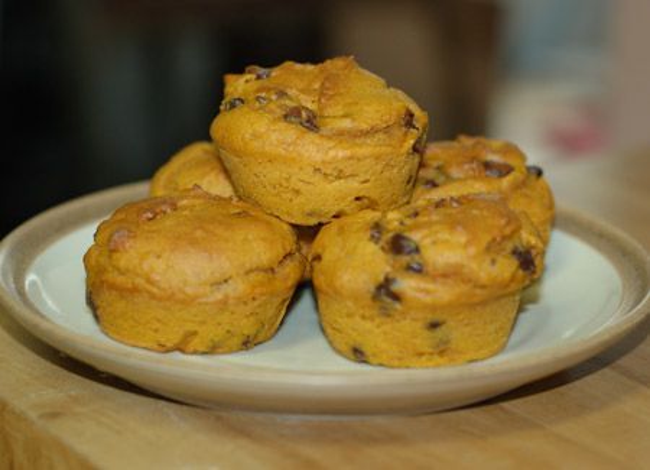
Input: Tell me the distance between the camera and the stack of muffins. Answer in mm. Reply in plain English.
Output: I'd say 589 millimetres.
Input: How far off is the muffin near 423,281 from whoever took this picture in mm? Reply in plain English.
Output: Somewhere near 558 millimetres.
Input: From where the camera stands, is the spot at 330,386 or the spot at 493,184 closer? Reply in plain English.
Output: The spot at 330,386.
